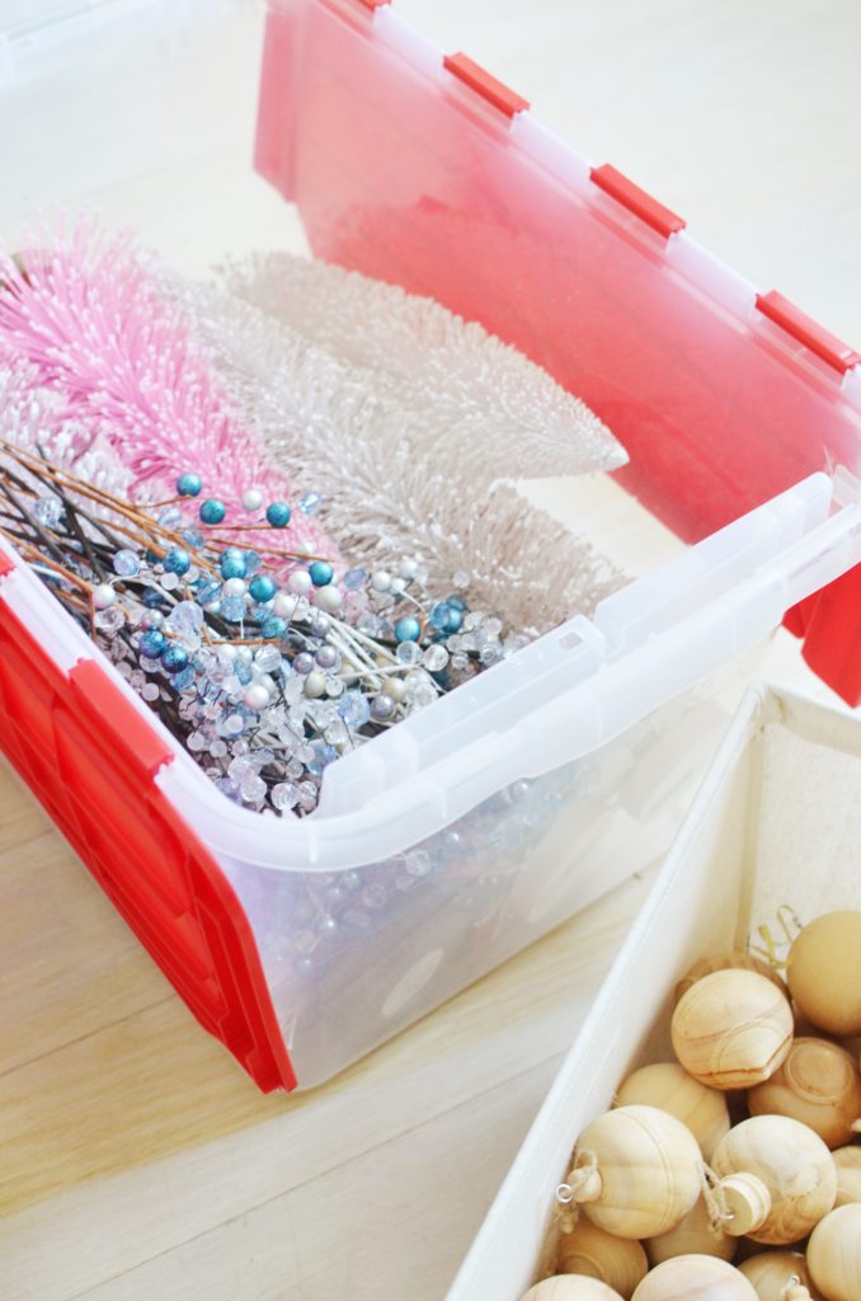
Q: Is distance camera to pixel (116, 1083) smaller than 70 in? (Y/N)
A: Y
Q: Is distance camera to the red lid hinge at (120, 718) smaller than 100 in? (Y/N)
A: Y
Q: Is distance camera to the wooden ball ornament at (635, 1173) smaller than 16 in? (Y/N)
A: N
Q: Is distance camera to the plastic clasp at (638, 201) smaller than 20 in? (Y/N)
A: N
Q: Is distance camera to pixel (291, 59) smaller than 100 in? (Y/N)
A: Y
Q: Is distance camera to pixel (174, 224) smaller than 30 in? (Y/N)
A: N
